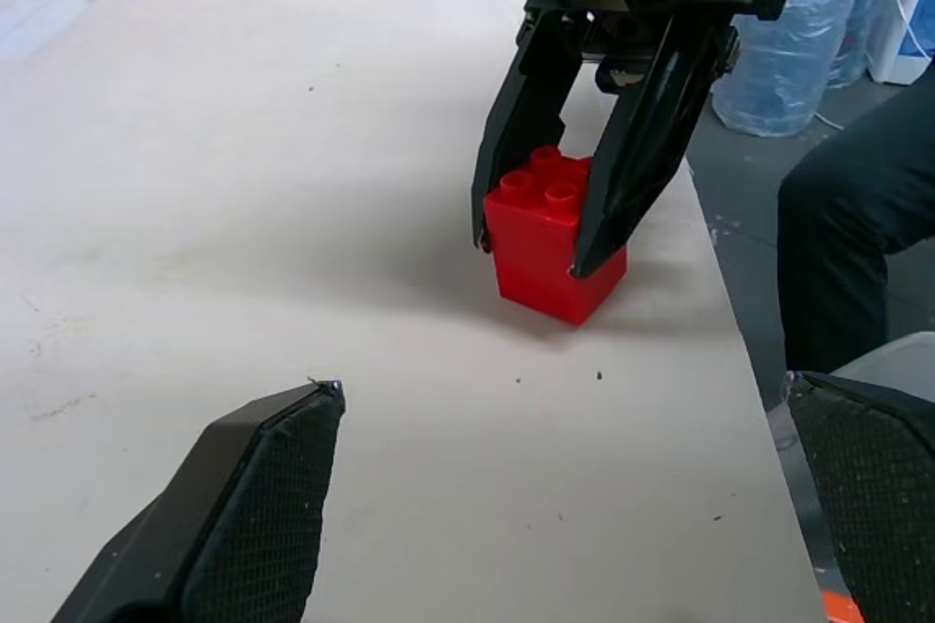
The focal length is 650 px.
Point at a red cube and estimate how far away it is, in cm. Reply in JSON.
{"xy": [532, 210], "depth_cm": 17.5}
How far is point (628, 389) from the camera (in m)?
0.19
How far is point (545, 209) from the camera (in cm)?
17.4
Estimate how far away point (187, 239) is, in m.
0.25
